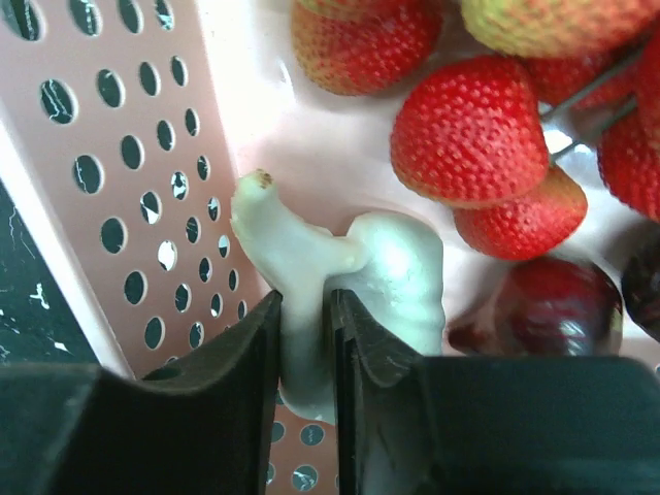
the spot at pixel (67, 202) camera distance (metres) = 0.085
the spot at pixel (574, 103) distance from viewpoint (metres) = 0.092
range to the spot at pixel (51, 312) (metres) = 0.209
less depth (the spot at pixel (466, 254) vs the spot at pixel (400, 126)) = spot at pixel (400, 126)
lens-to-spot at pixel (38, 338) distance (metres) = 0.221
